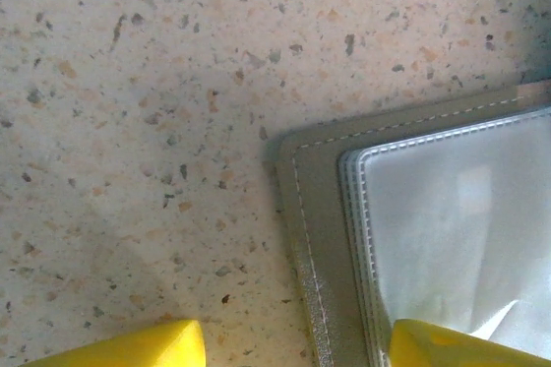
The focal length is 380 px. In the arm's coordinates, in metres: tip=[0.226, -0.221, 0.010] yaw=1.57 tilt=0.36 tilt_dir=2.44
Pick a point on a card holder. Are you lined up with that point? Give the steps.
Card holder: at (319, 257)
Where the gripper would land: (291, 330)
Gap right in the image ≈ 0.006 m
Gap up in the image ≈ 0.020 m
Image right, in the arm's axes = (cos(yaw), sin(yaw)) = (cos(1.57), sin(1.57)) = (0.001, 1.000)
Image up, in the arm's axes = (-sin(yaw), cos(yaw)) = (-1.000, 0.001)
Move = gap right × image right + gap up × image up = 0.006 × (0.001, 1.000) + 0.020 × (-1.000, 0.001) = (-0.020, 0.006) m
Target = tip + move = (0.226, -0.221) + (-0.020, 0.006) = (0.206, -0.215) m
Distance to move = √((-0.020)² + 0.006²) = 0.021 m
Lined up (within 0.02 m)? 0.021 ≥ 0.02, so no
